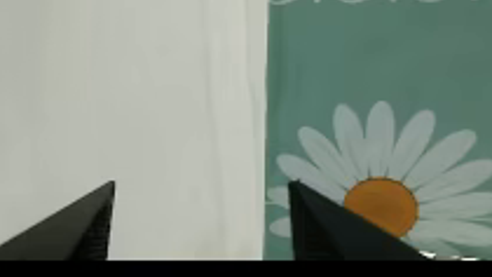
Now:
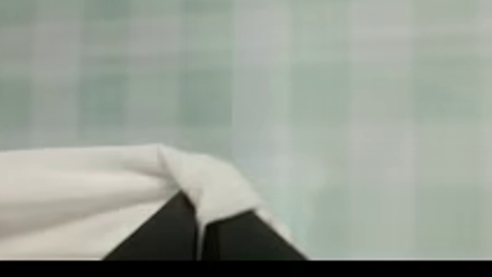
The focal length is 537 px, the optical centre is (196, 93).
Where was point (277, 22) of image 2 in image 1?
out of view
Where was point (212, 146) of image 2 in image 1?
out of view
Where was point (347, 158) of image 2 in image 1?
out of view
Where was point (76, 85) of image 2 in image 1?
out of view
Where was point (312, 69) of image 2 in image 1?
out of view
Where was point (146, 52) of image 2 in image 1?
out of view
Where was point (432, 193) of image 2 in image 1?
out of view
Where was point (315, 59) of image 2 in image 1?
out of view
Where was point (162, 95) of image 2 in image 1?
out of view
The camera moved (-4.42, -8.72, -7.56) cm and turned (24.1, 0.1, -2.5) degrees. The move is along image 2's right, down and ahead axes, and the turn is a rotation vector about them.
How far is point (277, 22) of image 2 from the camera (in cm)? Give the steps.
Match in image 1: out of view, so can't triangulate
Depth by eye ≈ 36.6 cm
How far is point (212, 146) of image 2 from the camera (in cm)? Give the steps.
Match in image 1: out of view, so can't triangulate
Depth by eye ≈ 37.1 cm
